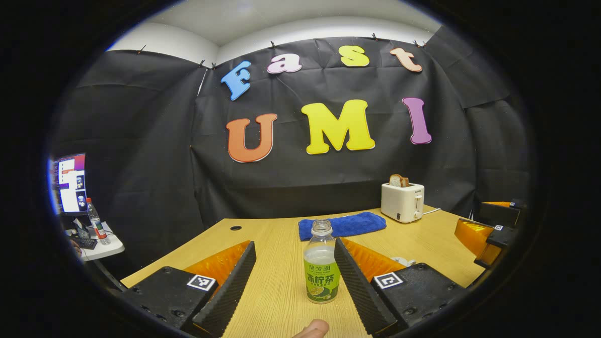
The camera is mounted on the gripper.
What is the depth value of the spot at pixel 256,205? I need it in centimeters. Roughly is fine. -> 77
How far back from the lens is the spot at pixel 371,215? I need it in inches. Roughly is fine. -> 24
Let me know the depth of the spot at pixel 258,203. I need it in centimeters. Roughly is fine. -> 76
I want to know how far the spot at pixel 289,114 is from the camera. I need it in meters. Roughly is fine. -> 0.76
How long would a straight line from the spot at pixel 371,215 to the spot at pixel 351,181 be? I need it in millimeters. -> 195
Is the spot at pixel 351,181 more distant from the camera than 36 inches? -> No.
